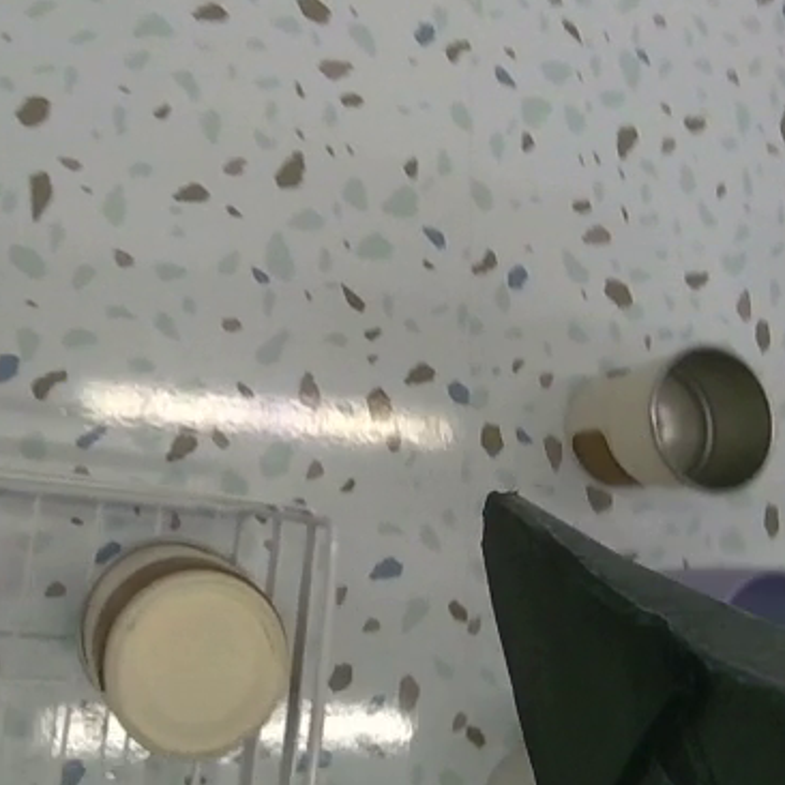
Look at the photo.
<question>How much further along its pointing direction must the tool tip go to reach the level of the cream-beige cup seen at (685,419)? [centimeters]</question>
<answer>approx. 21.5 cm</answer>
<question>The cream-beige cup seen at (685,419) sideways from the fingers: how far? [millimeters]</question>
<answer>right by 239 mm</answer>
